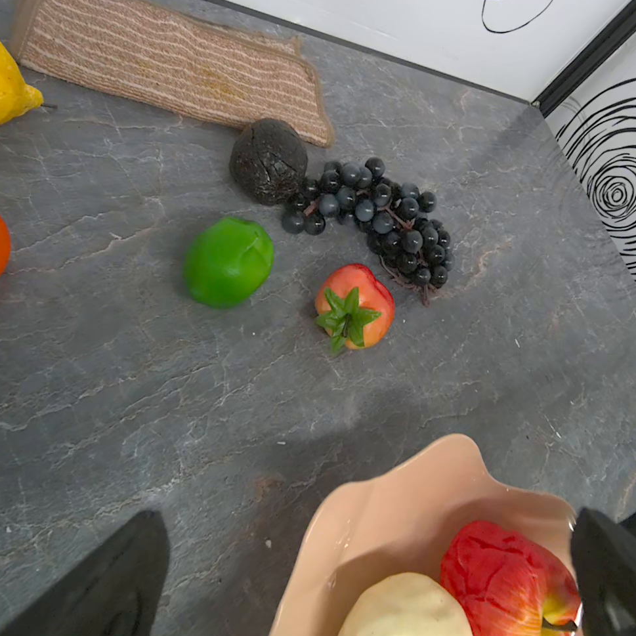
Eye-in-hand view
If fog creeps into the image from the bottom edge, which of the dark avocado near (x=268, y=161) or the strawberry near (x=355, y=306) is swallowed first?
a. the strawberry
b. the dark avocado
a

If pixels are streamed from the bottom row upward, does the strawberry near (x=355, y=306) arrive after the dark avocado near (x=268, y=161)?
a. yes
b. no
b

